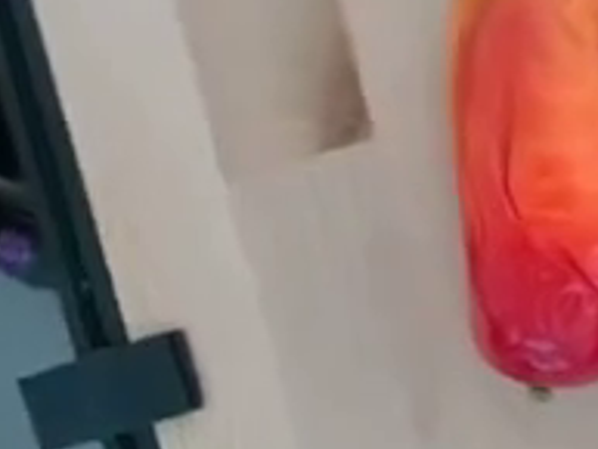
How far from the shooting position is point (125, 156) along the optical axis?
30.3 centimetres

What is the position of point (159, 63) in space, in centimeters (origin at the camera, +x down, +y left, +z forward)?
(-4.5, 3.8, 29.8)

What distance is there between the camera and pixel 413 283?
10.68 inches

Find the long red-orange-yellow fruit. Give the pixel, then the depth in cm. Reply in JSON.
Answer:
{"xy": [571, 116], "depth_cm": 20.6}

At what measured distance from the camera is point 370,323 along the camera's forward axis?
0.907 feet

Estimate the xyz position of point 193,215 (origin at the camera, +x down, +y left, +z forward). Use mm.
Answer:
(-2, 29, 296)

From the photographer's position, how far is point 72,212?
1.023 feet

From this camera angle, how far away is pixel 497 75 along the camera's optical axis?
213 mm

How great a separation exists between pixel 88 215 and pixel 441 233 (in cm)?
10.9

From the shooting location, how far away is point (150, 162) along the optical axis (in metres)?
0.30

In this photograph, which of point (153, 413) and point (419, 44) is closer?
point (419, 44)

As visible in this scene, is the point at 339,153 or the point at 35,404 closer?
the point at 339,153

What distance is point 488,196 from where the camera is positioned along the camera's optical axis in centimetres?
21.4

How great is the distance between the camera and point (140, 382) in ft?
0.97

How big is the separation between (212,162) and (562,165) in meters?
0.12

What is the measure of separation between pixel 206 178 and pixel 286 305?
4.3 centimetres

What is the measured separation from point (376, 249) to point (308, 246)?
2.0cm

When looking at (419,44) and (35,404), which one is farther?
(35,404)
